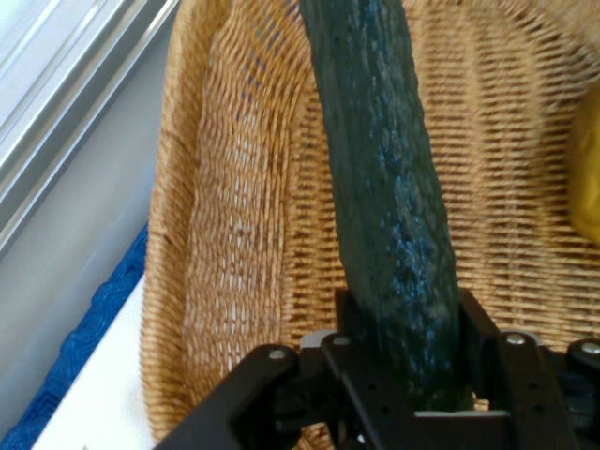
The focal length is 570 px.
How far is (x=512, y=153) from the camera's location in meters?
0.29

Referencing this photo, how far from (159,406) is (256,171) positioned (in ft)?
0.40

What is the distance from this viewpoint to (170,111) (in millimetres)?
251

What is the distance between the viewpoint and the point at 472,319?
146 mm

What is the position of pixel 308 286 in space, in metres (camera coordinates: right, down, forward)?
(0.004, 0.030, 0.271)

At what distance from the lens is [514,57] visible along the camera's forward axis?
0.30 meters

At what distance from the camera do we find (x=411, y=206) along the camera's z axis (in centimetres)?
14.5

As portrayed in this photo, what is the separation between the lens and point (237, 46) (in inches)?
11.44

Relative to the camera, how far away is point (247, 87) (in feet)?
0.95

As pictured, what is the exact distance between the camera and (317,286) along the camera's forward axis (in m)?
0.27

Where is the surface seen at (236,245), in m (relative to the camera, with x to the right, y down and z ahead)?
(-0.030, 0.010, 0.269)

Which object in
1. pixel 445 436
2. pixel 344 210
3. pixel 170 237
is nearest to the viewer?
pixel 445 436

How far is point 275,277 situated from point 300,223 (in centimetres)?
3.0

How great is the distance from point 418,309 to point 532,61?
0.21m

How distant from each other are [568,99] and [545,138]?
0.084 ft

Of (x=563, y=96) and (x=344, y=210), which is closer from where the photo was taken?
(x=344, y=210)

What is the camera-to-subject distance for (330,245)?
0.28 m

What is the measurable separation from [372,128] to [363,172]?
1.2cm

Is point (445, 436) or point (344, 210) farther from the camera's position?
point (344, 210)

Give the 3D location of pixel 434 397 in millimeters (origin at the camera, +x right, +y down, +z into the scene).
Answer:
(34, 44, 144)

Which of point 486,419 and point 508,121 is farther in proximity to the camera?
point 508,121

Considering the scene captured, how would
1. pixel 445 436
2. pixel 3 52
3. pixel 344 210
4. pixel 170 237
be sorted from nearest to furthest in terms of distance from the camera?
pixel 445 436 → pixel 344 210 → pixel 170 237 → pixel 3 52
